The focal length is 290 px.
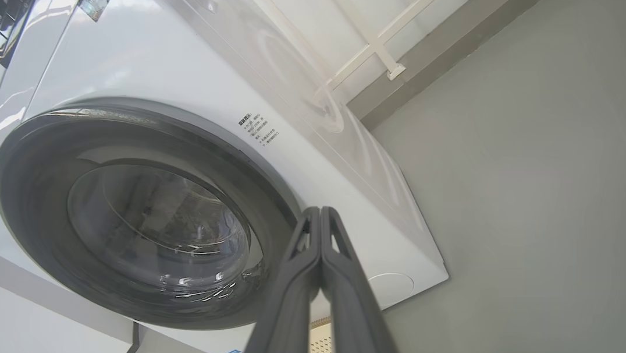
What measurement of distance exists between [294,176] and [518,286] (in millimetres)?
427

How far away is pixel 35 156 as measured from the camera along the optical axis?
0.351 metres

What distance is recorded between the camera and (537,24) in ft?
2.952

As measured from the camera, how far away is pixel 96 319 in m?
1.543

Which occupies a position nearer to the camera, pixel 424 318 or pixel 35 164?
pixel 35 164

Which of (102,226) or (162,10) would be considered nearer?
(162,10)

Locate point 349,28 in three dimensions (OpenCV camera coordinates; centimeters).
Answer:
(14.8, -61.0, 120.6)

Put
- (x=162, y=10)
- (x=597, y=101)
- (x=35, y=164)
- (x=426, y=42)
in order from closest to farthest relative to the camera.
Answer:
1. (x=162, y=10)
2. (x=35, y=164)
3. (x=597, y=101)
4. (x=426, y=42)

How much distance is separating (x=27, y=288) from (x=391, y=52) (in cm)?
214.7

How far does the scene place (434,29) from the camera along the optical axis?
4.088 feet

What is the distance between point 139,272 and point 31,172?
0.883ft

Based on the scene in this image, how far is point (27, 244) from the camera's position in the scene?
434mm

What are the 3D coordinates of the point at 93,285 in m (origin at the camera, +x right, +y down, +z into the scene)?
(-0.415, 0.205, 0.514)

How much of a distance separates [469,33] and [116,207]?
3.957 ft

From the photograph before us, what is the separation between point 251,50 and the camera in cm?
42.1

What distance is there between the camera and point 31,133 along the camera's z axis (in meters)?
0.327

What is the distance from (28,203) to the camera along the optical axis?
15.61 inches

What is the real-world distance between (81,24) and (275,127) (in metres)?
0.236

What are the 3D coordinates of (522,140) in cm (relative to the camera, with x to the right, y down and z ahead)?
(49.0, -8.4, 66.4)

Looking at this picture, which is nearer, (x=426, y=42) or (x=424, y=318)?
(x=424, y=318)

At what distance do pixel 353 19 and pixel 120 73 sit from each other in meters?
1.028

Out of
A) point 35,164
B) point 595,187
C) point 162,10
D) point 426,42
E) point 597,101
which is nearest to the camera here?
point 162,10

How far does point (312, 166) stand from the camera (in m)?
0.400
